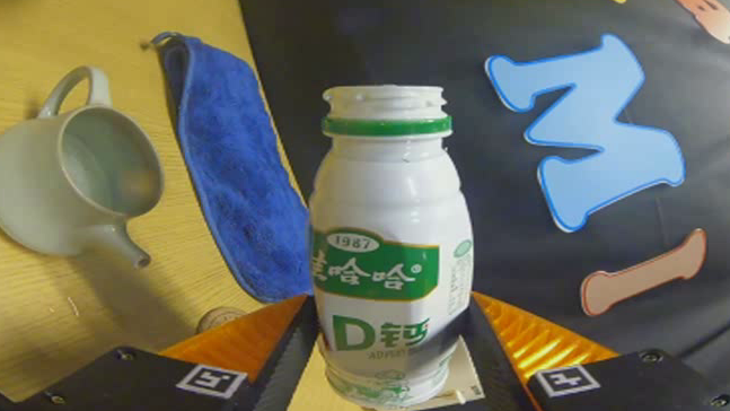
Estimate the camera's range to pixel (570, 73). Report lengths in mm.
~446 mm
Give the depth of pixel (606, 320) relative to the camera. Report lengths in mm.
~541 mm
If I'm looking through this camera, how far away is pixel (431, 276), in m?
~0.106 m
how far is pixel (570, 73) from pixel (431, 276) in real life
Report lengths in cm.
~54.0 cm
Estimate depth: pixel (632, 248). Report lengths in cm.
~50.3 cm
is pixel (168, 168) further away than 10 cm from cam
Yes
